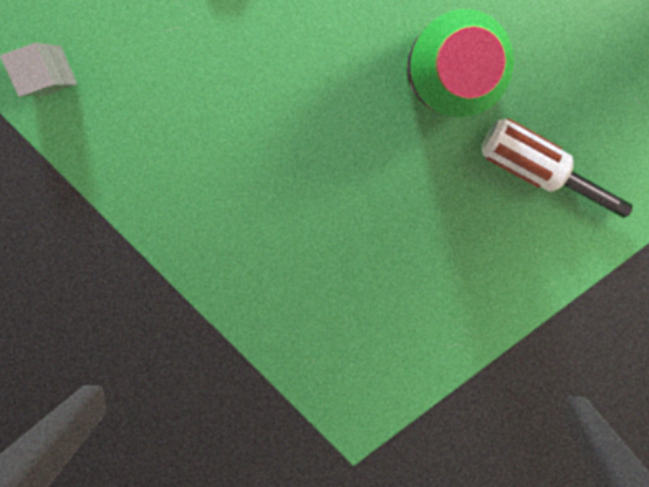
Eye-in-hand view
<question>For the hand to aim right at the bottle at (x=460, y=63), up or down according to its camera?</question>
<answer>Up</answer>
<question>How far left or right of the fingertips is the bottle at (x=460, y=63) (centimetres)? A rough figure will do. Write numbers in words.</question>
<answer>Right four centimetres</answer>
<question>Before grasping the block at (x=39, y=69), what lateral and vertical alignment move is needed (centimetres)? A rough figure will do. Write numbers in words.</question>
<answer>Left eighteen centimetres, up six centimetres</answer>
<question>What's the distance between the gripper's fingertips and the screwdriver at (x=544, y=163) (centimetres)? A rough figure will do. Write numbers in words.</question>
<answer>Twenty-eight centimetres</answer>
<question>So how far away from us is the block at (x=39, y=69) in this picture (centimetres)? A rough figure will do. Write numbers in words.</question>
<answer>Thirty-six centimetres</answer>
